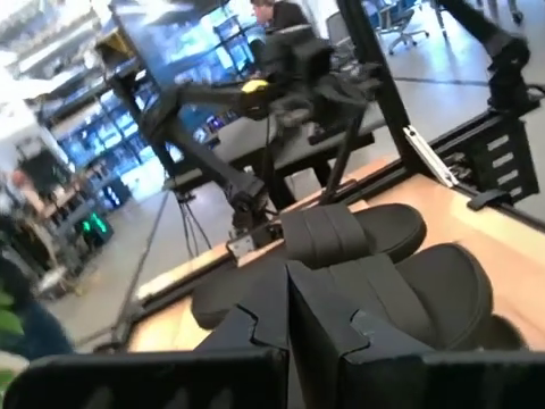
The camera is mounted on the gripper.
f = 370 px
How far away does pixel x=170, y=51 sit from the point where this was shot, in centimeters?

Looks like 119.8cm.

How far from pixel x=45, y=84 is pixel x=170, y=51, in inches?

I'd say 167.9in.

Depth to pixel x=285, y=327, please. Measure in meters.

It's about 0.066m away.

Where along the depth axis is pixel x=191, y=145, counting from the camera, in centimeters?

Estimated at 76.7cm.

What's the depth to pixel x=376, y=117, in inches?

It's about 33.8in away.

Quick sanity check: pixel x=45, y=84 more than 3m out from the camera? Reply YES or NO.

YES

